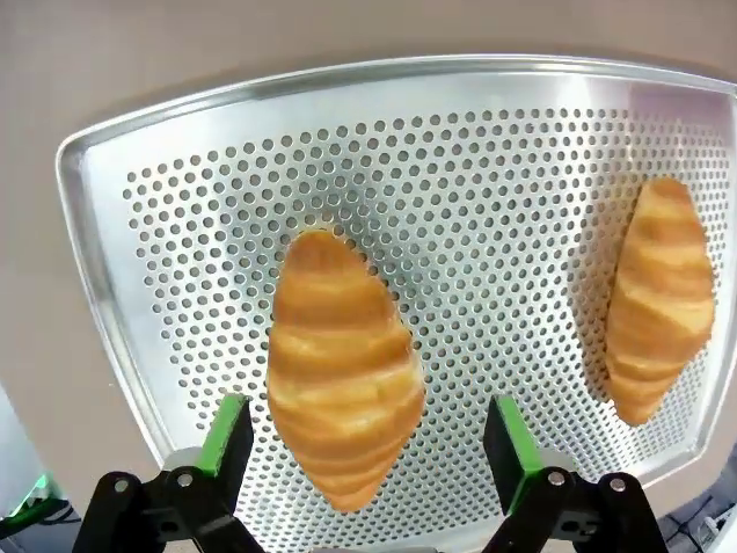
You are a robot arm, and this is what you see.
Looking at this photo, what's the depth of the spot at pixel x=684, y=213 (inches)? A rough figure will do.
The depth is 6 in.
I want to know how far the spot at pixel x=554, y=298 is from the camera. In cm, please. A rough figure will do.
I'd estimate 20 cm.
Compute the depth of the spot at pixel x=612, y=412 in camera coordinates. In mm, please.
I'd estimate 235 mm.
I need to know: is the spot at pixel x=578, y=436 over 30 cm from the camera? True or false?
false
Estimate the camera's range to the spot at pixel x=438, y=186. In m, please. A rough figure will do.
It's roughly 0.18 m from the lens.
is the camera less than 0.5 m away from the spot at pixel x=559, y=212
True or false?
true
